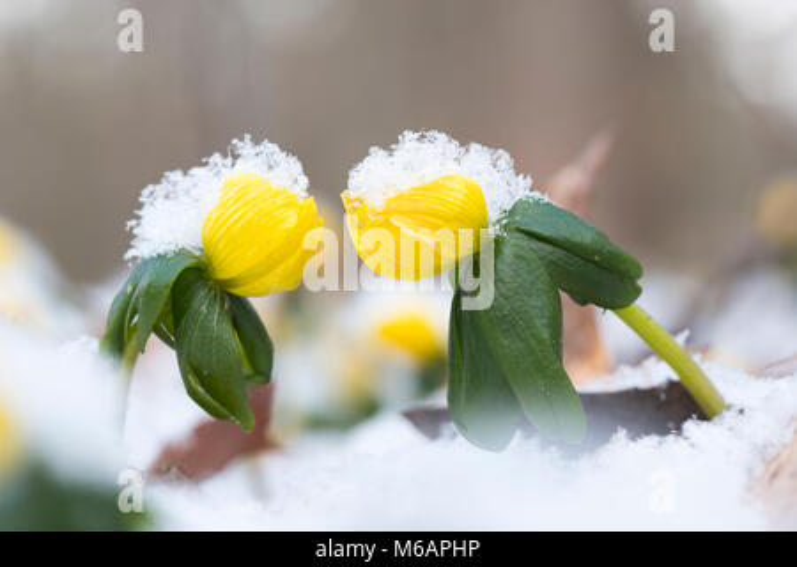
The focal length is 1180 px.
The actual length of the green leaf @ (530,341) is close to 3cm.
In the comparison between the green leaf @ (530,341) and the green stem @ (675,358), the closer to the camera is the green leaf.
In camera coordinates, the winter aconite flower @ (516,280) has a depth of 15cm.
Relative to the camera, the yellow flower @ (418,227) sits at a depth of 15cm.
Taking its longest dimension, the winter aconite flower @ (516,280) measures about 5cm.
